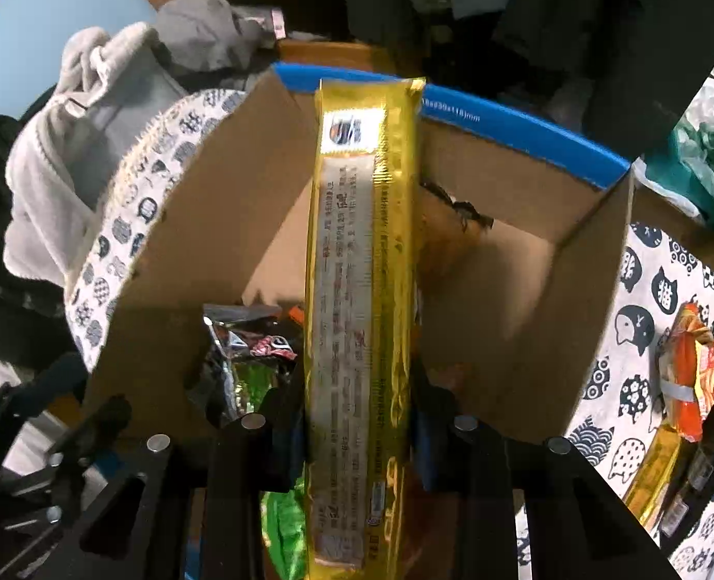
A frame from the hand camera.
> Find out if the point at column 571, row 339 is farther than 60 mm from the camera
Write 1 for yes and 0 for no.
1
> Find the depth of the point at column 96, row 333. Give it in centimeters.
Depth: 30.8 cm.
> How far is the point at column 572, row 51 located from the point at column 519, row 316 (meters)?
0.386 m or so.
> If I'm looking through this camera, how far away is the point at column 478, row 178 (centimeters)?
Looks like 18.4 cm.
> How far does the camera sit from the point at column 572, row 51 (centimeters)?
About 26.0 cm.
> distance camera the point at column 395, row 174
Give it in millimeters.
Somewhere near 95 mm.
